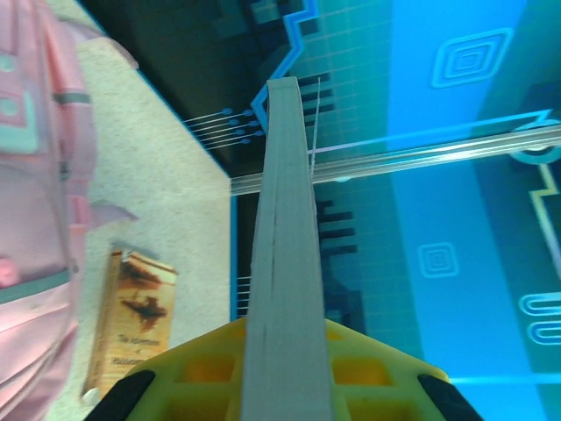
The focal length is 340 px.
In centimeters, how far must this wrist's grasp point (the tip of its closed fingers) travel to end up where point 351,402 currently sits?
3.7

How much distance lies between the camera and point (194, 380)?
0.229ft

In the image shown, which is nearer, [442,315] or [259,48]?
[259,48]

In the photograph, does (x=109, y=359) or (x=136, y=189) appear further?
(x=136, y=189)

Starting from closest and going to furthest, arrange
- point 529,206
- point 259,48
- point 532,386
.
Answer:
point 259,48 → point 532,386 → point 529,206

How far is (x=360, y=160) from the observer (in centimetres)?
87.1

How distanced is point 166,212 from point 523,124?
0.812 metres

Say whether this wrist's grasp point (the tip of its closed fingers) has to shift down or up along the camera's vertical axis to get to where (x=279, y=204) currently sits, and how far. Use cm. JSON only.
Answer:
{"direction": "up", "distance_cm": 3.5}

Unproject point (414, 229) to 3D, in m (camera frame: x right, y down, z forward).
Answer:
(0.316, 0.046, 0.805)

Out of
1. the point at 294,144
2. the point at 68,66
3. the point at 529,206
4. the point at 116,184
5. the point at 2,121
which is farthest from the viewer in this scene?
the point at 529,206

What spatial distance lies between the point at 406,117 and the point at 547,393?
0.598m

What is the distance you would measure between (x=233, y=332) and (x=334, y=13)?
0.534m

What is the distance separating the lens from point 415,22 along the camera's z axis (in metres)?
0.520

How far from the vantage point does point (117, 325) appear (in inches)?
15.59

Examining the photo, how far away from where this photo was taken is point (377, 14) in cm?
50.5

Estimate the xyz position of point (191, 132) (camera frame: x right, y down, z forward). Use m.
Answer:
(-0.191, -0.167, 0.731)

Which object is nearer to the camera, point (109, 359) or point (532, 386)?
point (109, 359)

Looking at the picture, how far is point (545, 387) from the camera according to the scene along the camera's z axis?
25.11 inches

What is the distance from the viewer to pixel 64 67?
0.324 meters

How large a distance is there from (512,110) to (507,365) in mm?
530

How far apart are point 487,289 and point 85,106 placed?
792 mm

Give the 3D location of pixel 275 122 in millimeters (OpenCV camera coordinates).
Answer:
(-1, -26, 101)

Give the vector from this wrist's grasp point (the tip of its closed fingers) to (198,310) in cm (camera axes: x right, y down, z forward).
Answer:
(-15.3, 15.3, 53.9)

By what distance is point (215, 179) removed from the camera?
2.635ft

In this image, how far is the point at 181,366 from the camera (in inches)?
2.58

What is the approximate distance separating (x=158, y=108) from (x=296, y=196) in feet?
1.918

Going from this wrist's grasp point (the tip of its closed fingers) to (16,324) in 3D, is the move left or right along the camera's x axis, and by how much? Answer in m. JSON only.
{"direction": "left", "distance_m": 0.176}
